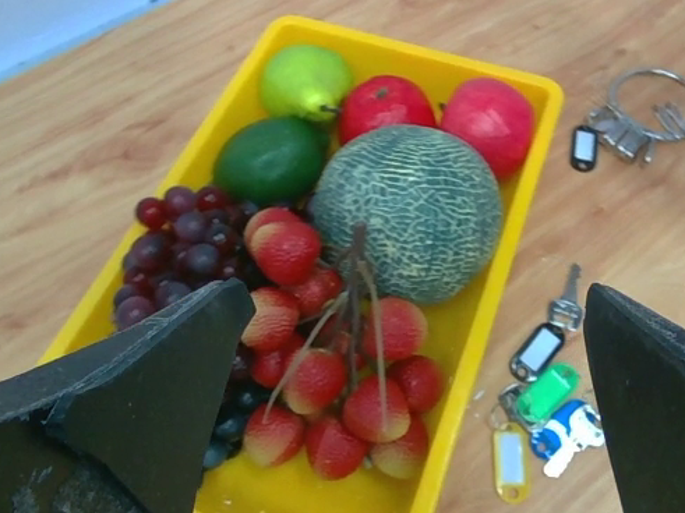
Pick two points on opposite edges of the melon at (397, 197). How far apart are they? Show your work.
Actual size ≈ 11.3 cm
Opposite edges: (339, 150), (483, 267)
Size in the image = √((483 - 339)² + (267 - 150)²) = 186 px
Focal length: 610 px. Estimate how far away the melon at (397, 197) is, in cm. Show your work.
Depth = focal length · actual size / size in the image = 610 · 11.3 / 186 = 37.1 cm
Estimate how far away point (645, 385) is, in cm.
11.0
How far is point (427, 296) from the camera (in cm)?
37.0
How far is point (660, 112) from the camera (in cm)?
52.6
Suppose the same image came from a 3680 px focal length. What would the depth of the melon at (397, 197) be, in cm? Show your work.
Depth = focal length · actual size / size in the image = 3680 · 11.3 / 186 = 223.6 cm
